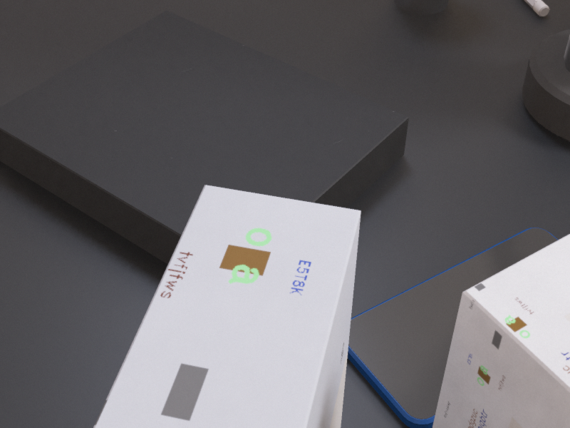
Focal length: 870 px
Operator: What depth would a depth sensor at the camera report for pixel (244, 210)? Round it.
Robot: ~32cm
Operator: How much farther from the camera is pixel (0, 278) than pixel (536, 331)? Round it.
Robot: ~24cm
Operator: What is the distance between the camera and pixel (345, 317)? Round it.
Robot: ~33cm
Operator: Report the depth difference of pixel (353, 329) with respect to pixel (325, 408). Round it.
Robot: ~16cm
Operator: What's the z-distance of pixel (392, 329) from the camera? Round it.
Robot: ~47cm
